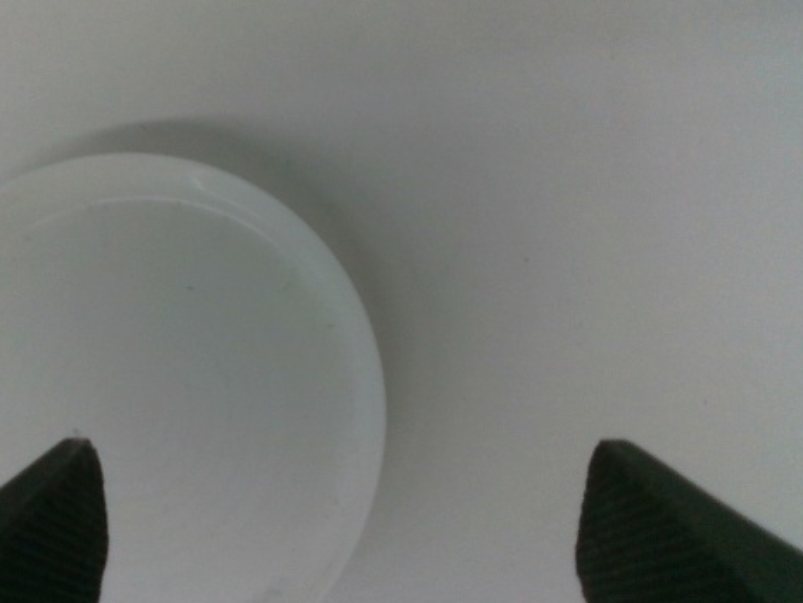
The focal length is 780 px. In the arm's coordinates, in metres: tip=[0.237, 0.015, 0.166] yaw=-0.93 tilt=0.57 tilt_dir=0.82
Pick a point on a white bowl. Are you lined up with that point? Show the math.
White bowl: at (120, 370)
Spot straight below the gripper: (369, 472)
Gap right in the image: about -0.092 m
Gap up in the image: about 0.035 m
Image right, in the arm's axes = (cos(yaw), sin(yaw)) = (cos(-0.93), sin(-0.93)) = (0.598, -0.802)
Image up, in the arm's axes = (-sin(yaw), cos(yaw)) = (0.802, 0.598)
Move = gap right * image right + gap up * image up = -0.092 * (0.598, -0.802) + 0.035 * (0.802, 0.598) = (-0.027, 0.095) m
Target = tip + move = (0.237, 0.015) + (-0.027, 0.095) = (0.210, 0.110) m
Distance to move = sqrt((-0.027)^2 + 0.095^2) = 0.099 m
Lined up (within 0.02 m)? 0.099 >= 0.02, so no
